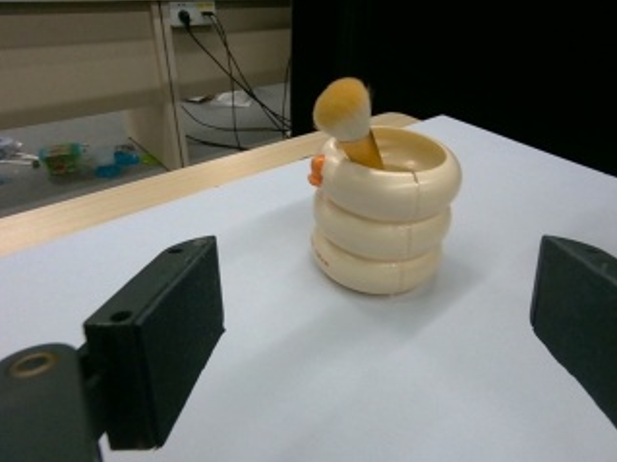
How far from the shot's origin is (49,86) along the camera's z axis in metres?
1.41

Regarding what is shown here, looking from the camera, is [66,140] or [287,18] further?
[66,140]

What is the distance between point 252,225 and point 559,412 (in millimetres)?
270

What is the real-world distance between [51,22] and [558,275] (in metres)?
1.62

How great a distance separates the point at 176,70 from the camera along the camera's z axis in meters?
1.64

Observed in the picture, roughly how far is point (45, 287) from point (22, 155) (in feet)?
6.69

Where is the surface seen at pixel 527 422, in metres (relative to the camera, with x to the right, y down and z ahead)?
(0.123, 0.108, 0.225)

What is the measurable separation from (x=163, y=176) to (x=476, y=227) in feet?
1.15

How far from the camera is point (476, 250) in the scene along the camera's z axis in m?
0.36

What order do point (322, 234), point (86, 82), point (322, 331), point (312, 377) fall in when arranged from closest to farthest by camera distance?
point (312, 377) < point (322, 331) < point (322, 234) < point (86, 82)

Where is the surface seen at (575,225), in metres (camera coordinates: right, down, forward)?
(0.268, -0.006, 0.399)

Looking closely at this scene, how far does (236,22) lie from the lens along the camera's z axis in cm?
168.4

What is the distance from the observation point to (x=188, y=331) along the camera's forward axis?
8.3 cm

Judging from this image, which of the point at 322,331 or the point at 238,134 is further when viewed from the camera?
the point at 238,134

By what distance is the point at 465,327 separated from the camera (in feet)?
0.93

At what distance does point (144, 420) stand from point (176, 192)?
1.388 ft

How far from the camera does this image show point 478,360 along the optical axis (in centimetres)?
26.1

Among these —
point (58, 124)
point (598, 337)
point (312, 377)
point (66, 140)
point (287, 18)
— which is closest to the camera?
point (598, 337)

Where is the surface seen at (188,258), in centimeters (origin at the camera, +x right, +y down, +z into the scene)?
(-2.4, 0.5, 8.7)

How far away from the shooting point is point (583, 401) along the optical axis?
0.24 m

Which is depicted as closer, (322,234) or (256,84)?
(322,234)

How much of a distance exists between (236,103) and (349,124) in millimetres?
2545

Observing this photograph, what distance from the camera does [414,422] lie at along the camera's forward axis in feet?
0.74
